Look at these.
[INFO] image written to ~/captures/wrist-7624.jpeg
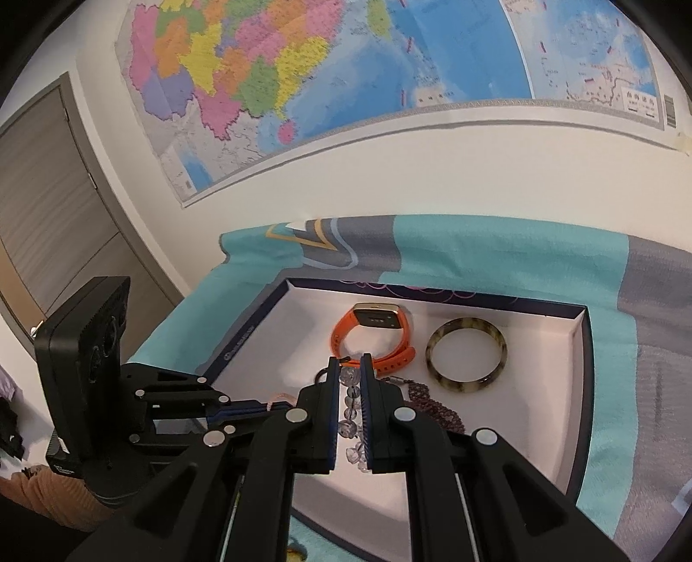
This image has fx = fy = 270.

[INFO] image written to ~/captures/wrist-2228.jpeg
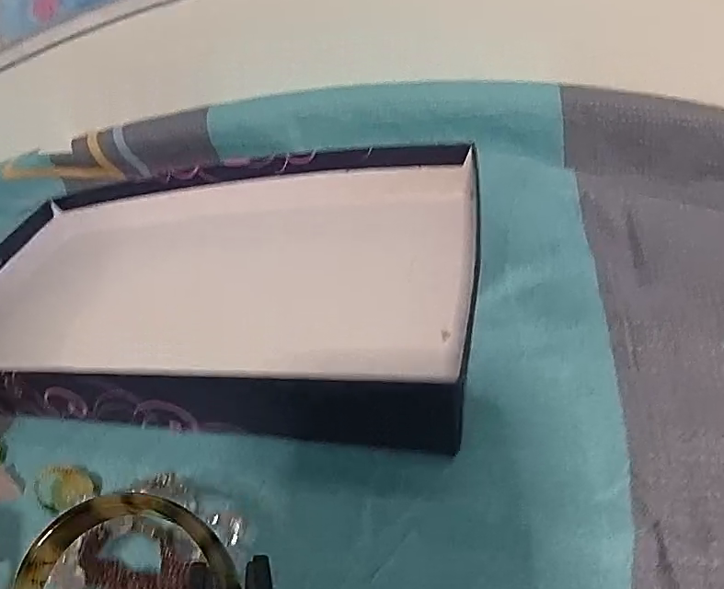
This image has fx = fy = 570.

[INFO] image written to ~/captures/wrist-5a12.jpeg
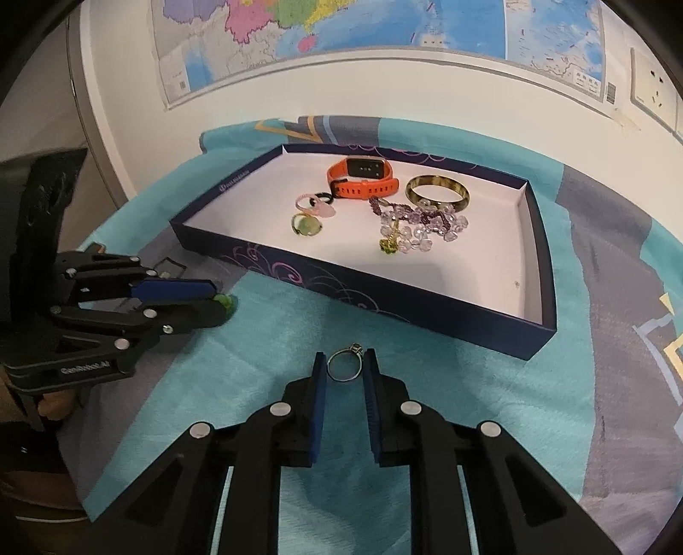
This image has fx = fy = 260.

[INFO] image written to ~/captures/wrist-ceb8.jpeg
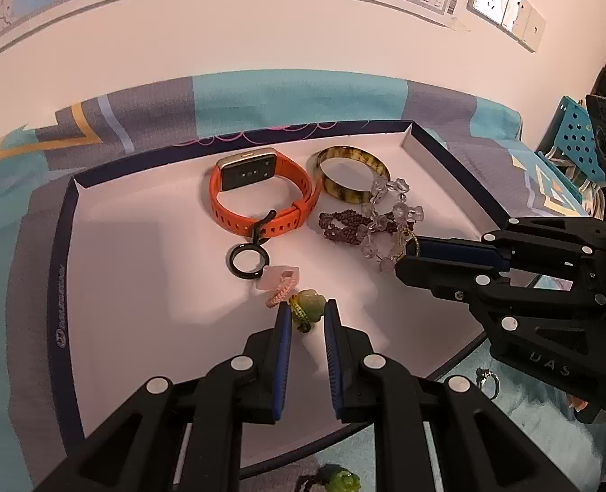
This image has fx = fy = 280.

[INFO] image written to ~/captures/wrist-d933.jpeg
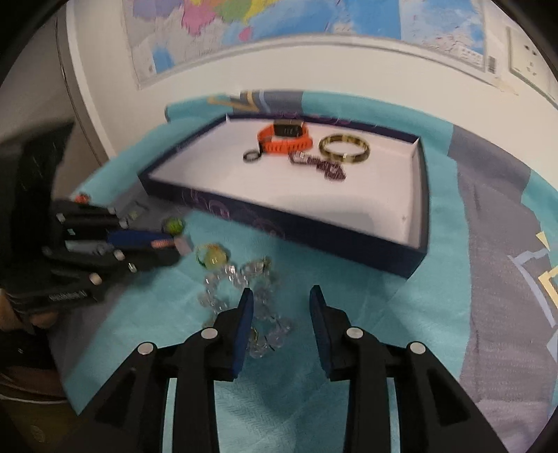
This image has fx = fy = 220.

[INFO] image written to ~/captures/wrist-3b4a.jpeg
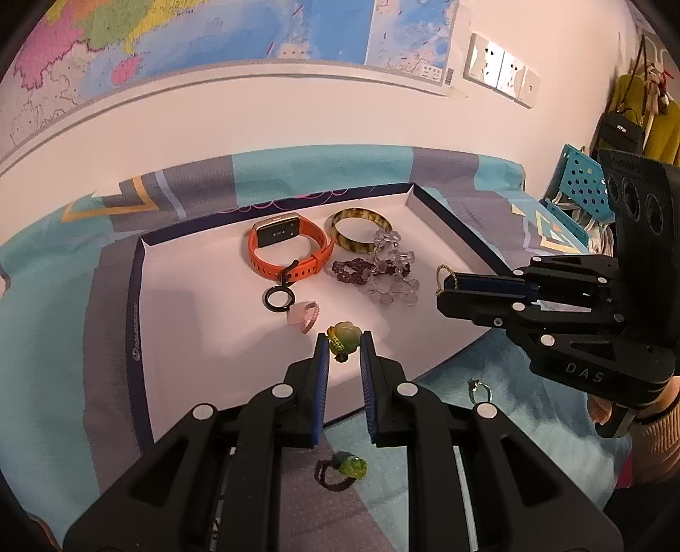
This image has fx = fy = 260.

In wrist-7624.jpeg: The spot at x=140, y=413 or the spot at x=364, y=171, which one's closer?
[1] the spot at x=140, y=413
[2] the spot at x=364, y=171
1
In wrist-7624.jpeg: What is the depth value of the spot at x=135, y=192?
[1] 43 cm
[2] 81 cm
2
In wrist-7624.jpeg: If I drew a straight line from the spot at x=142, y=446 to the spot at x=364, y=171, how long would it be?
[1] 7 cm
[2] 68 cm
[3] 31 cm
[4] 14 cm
3
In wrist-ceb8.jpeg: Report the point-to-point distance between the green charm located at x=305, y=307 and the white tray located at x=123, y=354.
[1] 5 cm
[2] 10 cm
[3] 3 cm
2
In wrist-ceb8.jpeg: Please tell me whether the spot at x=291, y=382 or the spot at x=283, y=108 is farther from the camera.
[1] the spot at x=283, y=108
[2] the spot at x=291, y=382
1
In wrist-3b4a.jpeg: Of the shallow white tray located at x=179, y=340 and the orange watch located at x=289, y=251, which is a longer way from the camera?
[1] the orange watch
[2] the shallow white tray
1
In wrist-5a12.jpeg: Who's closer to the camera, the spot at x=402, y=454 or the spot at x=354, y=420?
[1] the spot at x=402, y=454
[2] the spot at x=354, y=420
1
